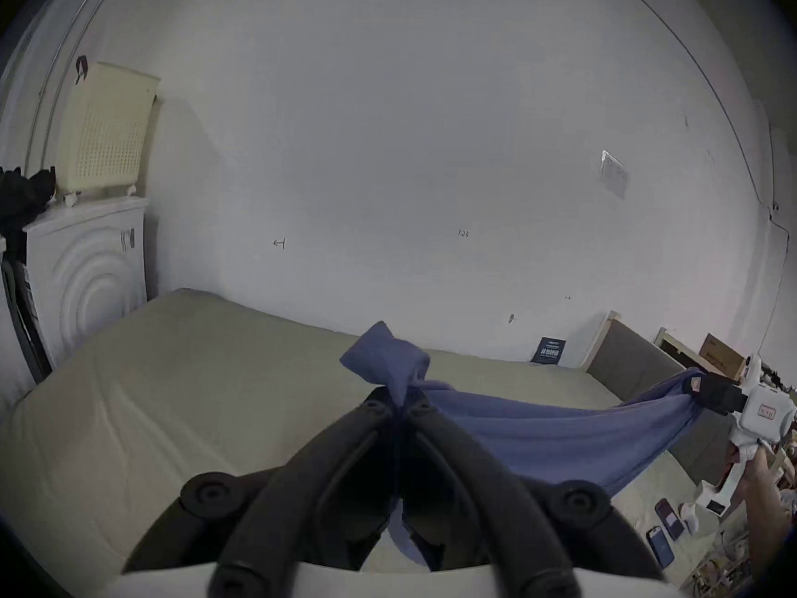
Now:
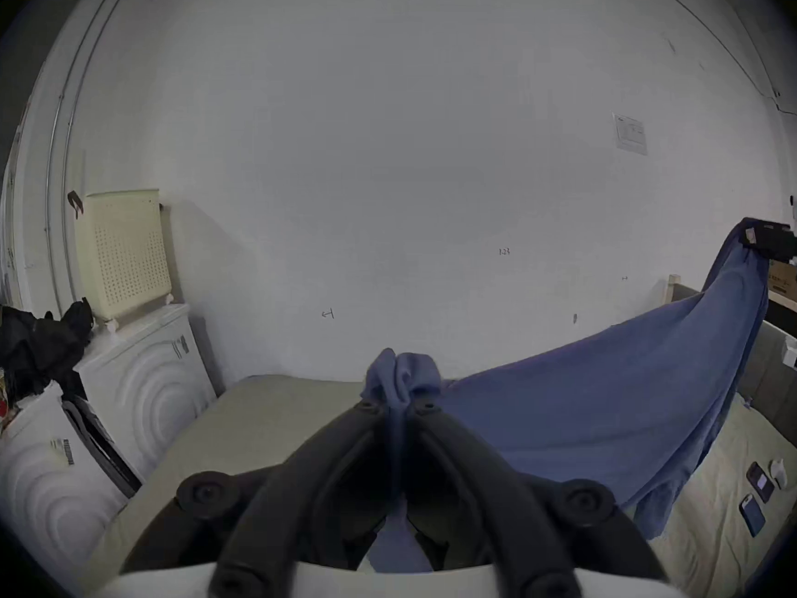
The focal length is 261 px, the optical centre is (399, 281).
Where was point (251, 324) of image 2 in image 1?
[203, 235]
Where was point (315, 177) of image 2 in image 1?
[312, 111]
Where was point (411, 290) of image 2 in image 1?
[365, 242]
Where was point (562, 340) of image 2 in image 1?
[494, 336]
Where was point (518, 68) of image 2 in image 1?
[533, 81]
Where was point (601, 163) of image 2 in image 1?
[577, 188]
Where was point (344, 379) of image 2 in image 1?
[277, 314]
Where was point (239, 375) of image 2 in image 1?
[175, 284]
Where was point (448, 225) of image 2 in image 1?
[419, 192]
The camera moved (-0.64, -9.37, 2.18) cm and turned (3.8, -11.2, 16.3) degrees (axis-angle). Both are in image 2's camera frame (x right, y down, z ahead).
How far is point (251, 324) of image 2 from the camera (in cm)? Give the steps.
Same point in image 1: (203, 235)
Lens distortion: too large to triangulate
Depth ≈ 94.5 cm
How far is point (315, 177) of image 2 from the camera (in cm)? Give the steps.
Same point in image 1: (312, 111)
Lens distortion: too large to triangulate
Depth ≈ 80.6 cm
